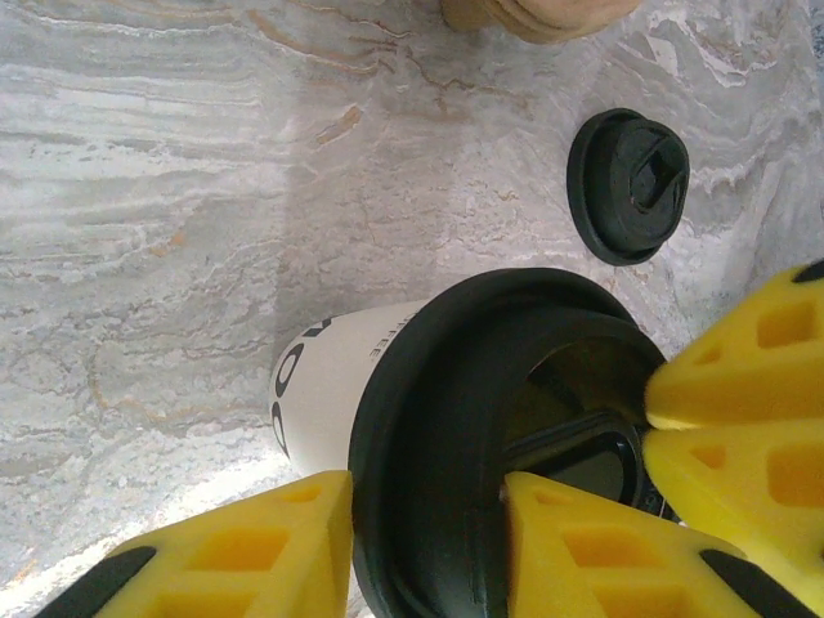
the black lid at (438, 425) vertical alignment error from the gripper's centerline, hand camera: up: 14 mm
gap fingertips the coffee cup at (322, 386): 57 mm
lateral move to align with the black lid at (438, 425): right: 2 mm
